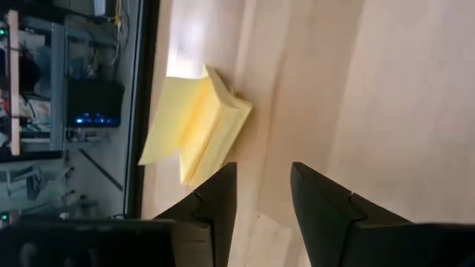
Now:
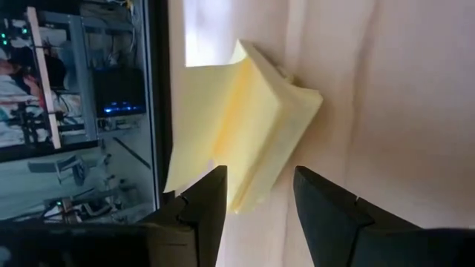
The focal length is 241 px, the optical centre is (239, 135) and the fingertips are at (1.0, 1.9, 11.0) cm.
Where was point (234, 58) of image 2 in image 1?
[201, 75]
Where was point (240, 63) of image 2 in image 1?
[203, 79]
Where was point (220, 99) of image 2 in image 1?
[188, 102]
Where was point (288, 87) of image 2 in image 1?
[229, 96]
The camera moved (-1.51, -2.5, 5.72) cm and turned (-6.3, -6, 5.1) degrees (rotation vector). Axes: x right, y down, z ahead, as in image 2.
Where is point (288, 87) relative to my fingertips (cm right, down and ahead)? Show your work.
Match in image 1: (229, 96)
Lens distortion: small
Without the rotation = (229, 96) rotated by (6.3, 6, -5.1) degrees = (250, 68)
Shift in x = 250 - 288 = -38 px
Pixels from centre = 250 - 239 = 11 px
Depth = (focal length · move right - pixels from centre · move ahead) / shift = (241 · (-1.51) - 11 · 5.72) / (-38) = (-363.91 - 62.92) / (-38) = -426.83 / (-38) = 11.2 cm
Right of the camera = (x - centre x) · depth / focal length = (288 - 239) · 11.2 / 241 = 2.3 cm
Down from the camera = (y - centre y) · depth / focal length = (87 - 135) · 11.2 / 241 = -2.2 cm
Offset = (right, down, depth) - fingertips = (2.3, -2.2, 11.2) - (1.0, 1.9, 11.0) = (1.3, -4.1, 0.2) cm
If I closed now, would that point be between the fingertips? no
